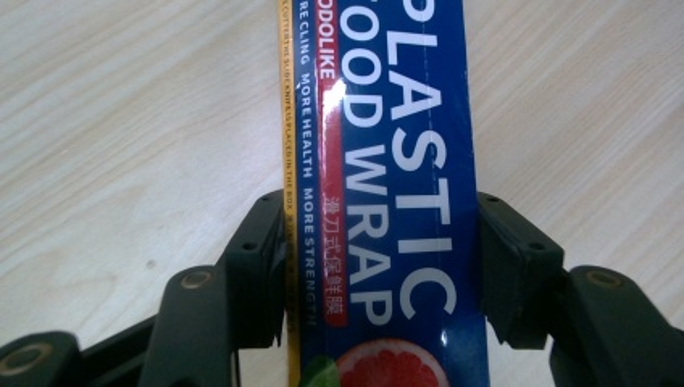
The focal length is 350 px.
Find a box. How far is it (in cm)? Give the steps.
Pixel: (394, 121)
Endpoints: (297, 199), (475, 187)
Apparent size = √((475 - 297)² + (199 - 187)²) = 178 px
Physical size ≈ 4.6 cm
Depth = focal length · physical size / apparent size = 350 · 4.6 / 178 = 9.0 cm
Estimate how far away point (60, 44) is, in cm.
13.9
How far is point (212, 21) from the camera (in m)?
0.146
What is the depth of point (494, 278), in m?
0.081
